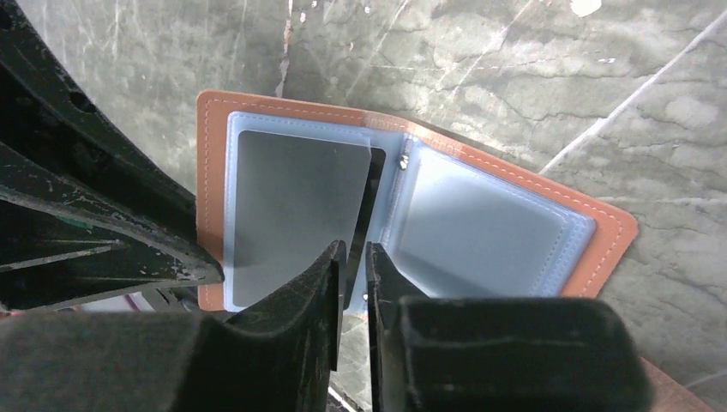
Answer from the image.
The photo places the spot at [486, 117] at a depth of 5 inches.
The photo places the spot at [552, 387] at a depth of 1 inch.
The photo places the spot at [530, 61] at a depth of 4 inches.
